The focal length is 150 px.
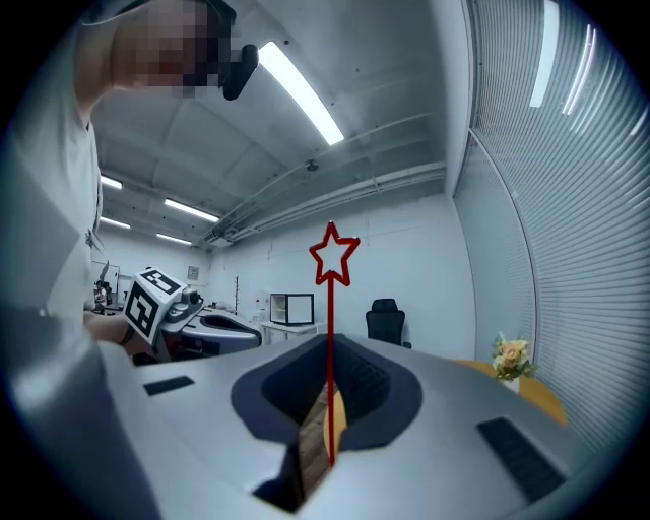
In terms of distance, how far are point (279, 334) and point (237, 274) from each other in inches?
97.19

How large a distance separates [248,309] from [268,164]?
3600mm

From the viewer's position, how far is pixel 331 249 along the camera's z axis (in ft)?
9.401

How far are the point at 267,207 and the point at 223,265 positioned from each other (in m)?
3.028

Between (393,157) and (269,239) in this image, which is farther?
(269,239)

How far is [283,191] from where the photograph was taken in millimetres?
3158

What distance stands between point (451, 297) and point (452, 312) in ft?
0.676

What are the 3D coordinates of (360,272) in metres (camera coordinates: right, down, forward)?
(0.537, 0.230, 2.498)

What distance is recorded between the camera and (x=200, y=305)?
0.222 m

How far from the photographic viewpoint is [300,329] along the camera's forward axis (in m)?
2.023

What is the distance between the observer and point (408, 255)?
2.159 meters

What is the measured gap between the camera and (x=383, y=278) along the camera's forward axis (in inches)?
90.12

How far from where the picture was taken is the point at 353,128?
2052 millimetres

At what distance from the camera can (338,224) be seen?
2910mm

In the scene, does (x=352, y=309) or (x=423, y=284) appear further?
(x=352, y=309)

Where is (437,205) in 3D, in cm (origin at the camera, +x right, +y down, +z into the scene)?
(173.0, -84.0, 205.0)

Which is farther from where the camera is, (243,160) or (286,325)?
(243,160)

